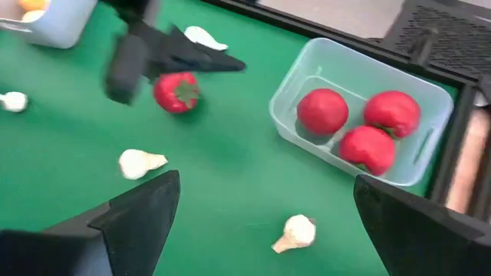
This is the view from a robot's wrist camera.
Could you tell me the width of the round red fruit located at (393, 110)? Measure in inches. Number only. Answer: 2.6
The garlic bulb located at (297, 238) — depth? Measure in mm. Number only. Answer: 319
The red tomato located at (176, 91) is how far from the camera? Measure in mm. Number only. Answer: 364
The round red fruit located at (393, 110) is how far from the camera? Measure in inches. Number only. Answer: 12.5
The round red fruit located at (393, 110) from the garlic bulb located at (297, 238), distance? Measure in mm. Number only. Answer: 205
